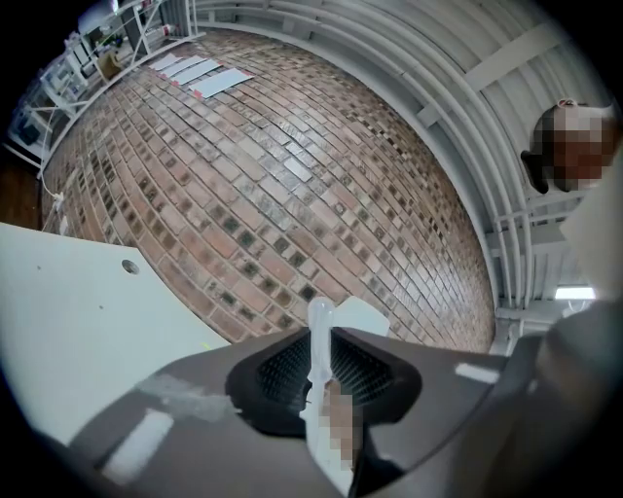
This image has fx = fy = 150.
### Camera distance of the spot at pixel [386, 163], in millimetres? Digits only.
632

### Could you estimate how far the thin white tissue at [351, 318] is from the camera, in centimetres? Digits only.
34.5

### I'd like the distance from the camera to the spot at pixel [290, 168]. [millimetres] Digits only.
485

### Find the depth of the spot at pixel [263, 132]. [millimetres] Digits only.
463

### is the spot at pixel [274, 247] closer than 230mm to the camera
no

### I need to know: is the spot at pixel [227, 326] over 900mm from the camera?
no

